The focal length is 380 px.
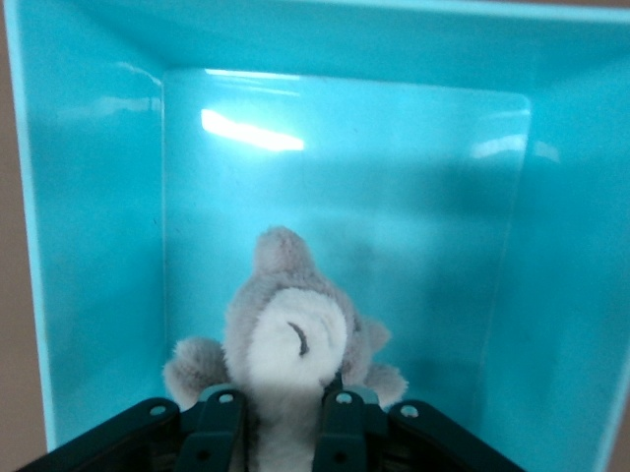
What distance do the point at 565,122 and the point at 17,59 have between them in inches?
9.48

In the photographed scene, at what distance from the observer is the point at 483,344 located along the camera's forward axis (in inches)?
10.13

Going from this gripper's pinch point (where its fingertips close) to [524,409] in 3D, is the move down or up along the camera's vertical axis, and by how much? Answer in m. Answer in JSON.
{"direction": "down", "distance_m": 0.034}

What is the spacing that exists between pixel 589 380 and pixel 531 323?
0.047 meters

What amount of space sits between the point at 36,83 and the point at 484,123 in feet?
0.721

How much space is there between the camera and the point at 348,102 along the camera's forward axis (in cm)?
22.4

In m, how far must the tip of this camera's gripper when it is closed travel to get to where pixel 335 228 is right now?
0.106

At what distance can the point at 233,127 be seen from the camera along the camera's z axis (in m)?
0.229

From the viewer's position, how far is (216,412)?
11.2 cm

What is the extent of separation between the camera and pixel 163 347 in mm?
259

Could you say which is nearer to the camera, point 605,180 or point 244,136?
point 605,180

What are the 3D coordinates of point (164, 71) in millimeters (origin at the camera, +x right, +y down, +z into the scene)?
(-89, -99, 221)

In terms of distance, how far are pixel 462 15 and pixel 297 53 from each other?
0.082 meters

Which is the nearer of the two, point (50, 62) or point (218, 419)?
point (218, 419)

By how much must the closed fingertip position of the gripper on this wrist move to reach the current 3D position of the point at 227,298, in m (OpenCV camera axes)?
(-0.050, -0.024, 0.089)

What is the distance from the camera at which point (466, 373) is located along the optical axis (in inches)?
10.34

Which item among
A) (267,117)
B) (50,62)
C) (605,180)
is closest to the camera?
(50,62)

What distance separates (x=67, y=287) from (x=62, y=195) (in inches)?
1.57

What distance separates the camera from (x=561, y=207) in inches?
7.77

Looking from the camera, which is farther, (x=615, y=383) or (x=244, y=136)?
(x=244, y=136)

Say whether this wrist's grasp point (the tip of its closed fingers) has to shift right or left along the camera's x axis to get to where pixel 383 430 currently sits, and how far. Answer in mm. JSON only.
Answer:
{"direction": "right", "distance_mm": 29}

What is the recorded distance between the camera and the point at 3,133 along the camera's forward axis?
0.232 metres

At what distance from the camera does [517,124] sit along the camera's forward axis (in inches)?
8.87

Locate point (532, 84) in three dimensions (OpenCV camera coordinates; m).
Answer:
(0.113, -0.083, 0.200)

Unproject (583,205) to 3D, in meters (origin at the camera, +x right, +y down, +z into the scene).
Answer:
(0.128, -0.017, 0.183)

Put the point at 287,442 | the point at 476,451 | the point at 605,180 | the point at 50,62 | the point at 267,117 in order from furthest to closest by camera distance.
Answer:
the point at 267,117 → the point at 605,180 → the point at 50,62 → the point at 287,442 → the point at 476,451

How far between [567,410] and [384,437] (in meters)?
0.129
